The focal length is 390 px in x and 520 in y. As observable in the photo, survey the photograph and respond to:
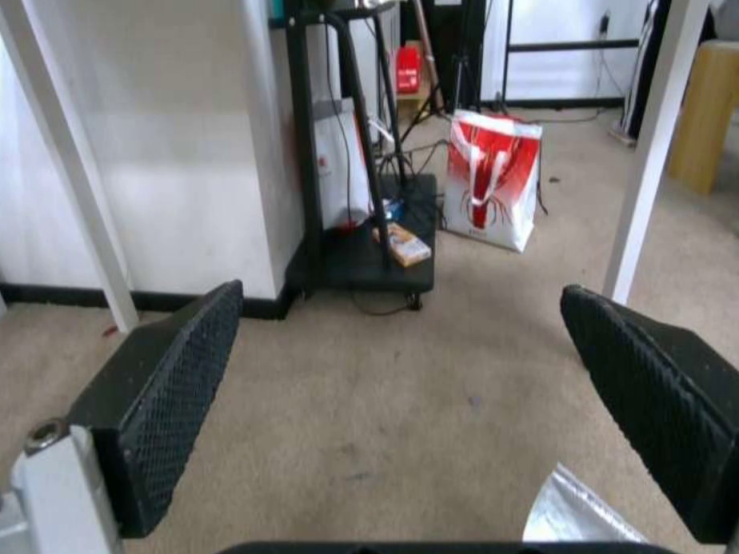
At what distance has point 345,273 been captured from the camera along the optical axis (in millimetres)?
1080

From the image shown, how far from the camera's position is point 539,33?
2.563 meters

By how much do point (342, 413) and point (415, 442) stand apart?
0.530 feet

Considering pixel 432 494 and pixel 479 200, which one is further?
pixel 479 200

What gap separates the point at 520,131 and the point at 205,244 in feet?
3.106

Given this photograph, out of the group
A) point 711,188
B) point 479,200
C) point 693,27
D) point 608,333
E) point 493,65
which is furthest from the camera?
point 493,65

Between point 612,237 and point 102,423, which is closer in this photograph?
point 102,423

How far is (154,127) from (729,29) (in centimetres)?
200.9

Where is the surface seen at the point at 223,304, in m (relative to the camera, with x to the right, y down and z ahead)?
(-0.037, 0.005, 0.097)

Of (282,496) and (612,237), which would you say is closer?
(282,496)

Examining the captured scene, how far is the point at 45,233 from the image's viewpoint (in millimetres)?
1099

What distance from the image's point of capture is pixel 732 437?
6.7 cm

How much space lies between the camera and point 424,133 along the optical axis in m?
2.319

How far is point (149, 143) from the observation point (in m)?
0.934

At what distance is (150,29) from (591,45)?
240.9 centimetres

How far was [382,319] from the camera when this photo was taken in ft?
3.459

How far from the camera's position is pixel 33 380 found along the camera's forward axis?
37.46 inches

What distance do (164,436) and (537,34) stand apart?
3017mm

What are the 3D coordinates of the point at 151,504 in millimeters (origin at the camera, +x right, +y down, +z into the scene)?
(-40, 31, 70)

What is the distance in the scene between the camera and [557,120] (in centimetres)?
245.8

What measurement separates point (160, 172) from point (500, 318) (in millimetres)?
917

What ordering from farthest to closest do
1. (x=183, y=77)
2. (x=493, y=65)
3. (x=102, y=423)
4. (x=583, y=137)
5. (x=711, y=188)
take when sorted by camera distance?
(x=493, y=65) → (x=583, y=137) → (x=711, y=188) → (x=183, y=77) → (x=102, y=423)

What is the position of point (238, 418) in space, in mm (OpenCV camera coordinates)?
(-281, 229, 830)
